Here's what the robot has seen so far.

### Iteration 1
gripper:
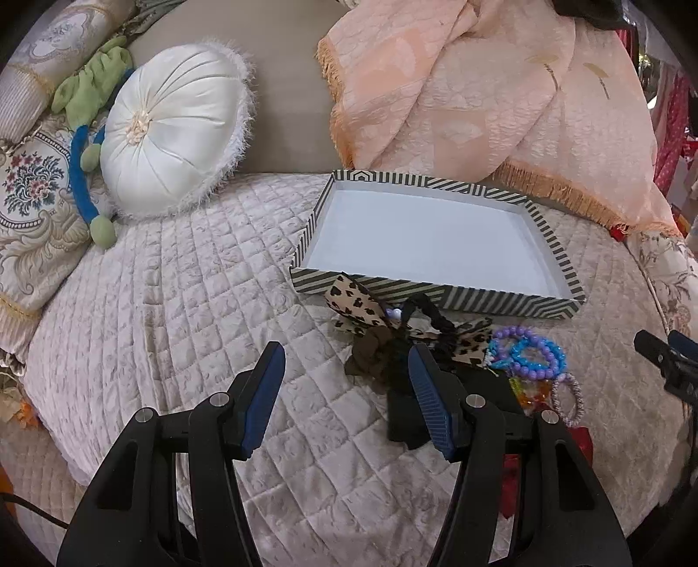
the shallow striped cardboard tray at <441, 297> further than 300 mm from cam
nope

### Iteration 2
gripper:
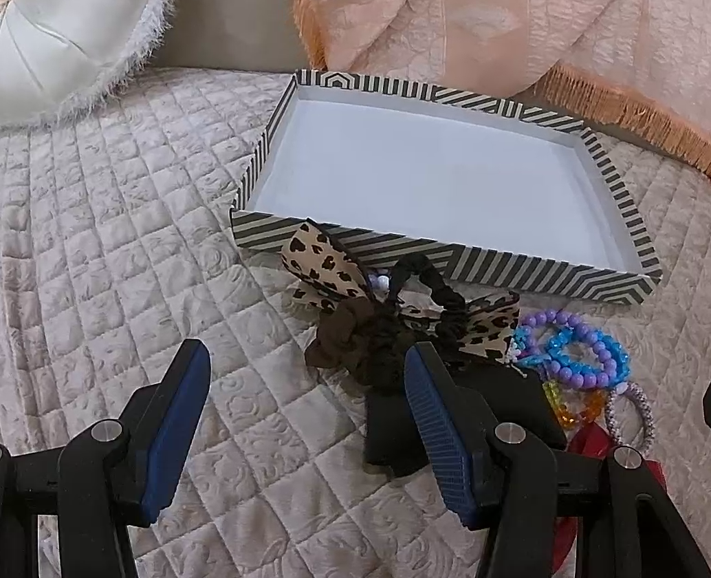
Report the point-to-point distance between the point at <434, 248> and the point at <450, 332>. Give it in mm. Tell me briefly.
~69 mm
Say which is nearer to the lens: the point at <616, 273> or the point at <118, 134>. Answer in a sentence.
It's the point at <616, 273>.
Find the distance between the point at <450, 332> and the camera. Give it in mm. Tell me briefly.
Estimated at 214 mm.
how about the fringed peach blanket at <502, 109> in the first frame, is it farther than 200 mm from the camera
yep
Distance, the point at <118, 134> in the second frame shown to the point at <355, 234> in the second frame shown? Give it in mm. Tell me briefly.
Roughly 298 mm in a straight line.

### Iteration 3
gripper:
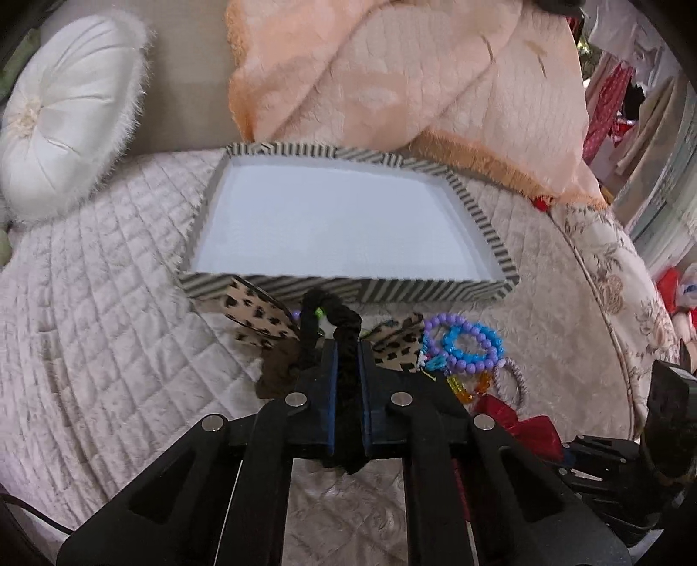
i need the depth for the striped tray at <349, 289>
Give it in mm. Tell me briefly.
Looks like 213 mm.
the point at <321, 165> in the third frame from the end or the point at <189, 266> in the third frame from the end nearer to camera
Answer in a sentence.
The point at <189, 266> in the third frame from the end sits closer.

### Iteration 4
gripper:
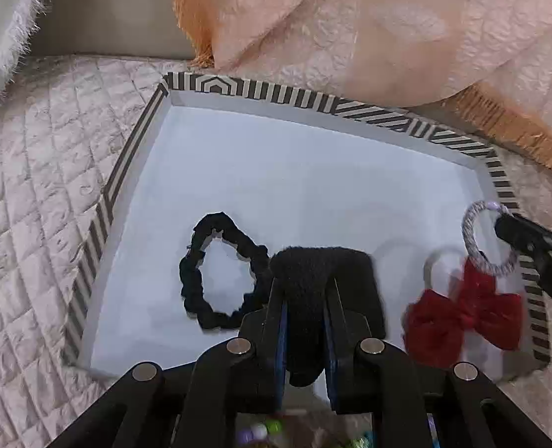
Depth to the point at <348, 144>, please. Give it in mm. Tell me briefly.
Maybe 259 mm.
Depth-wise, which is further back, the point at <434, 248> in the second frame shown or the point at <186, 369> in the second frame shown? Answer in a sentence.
The point at <434, 248> in the second frame shown is the farther one.
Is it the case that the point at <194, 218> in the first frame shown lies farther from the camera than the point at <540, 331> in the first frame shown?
yep
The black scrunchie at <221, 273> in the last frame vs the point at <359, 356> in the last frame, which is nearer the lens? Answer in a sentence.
The nearer one is the point at <359, 356> in the last frame.
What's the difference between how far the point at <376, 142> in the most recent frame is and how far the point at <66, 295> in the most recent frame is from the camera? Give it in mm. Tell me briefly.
Looks like 100 mm.
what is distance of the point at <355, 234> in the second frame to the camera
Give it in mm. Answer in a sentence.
I'd estimate 262 mm.
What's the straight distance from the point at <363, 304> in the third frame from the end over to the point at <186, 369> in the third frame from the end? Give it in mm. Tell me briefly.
Somewhere around 143 mm.
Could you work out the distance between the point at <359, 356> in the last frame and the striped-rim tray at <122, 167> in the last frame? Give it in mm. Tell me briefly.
Approximately 178 mm.
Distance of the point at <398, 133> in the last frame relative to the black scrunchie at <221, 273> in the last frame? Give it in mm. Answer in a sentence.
I'd say 200 mm.
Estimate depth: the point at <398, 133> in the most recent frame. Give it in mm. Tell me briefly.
About 260 mm from the camera.
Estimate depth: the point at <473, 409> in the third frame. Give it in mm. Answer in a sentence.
It's 190 mm away.
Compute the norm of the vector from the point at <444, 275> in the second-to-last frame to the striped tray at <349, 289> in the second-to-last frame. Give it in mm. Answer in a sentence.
That's roughly 124 mm.
